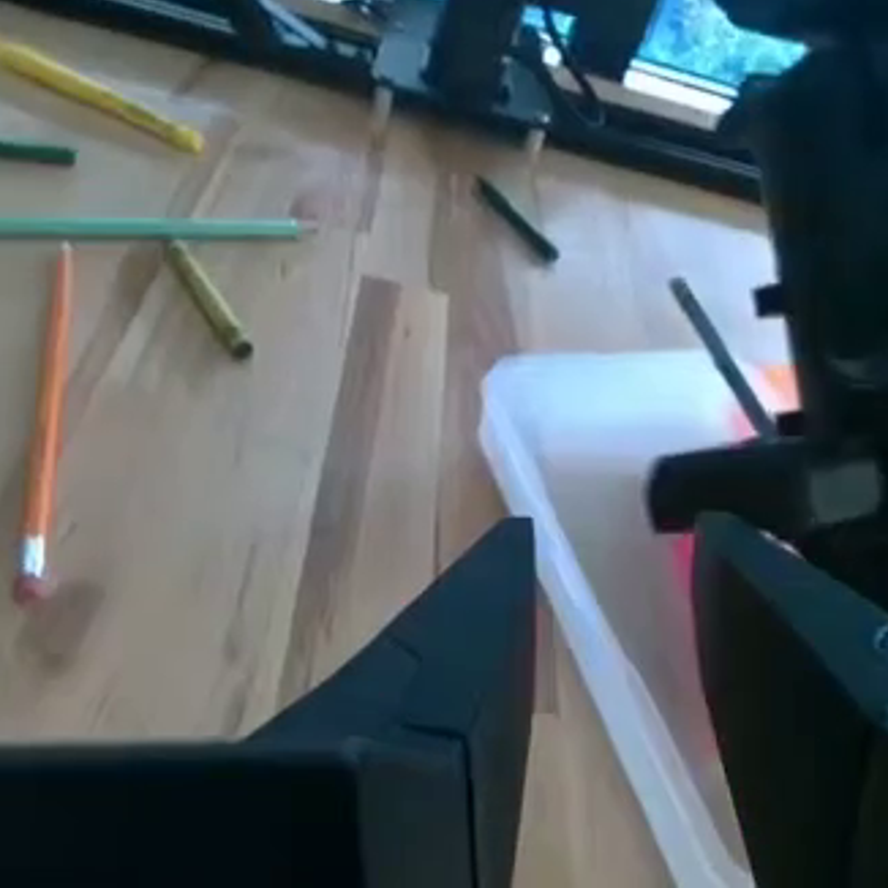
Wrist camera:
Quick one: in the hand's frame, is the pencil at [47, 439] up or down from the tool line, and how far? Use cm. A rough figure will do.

down: 6 cm

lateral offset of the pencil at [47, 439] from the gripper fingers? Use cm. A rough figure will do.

left: 17 cm

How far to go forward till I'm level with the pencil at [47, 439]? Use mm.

176 mm

